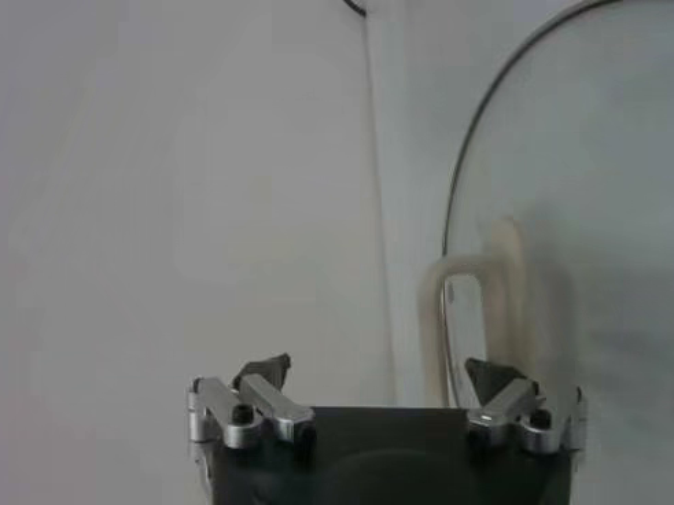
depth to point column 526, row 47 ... 8.7 inches
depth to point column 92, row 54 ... 20.4 inches
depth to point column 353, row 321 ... 21.2 inches
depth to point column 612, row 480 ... 7.4 inches
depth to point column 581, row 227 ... 7.6 inches
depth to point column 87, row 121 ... 20.3 inches
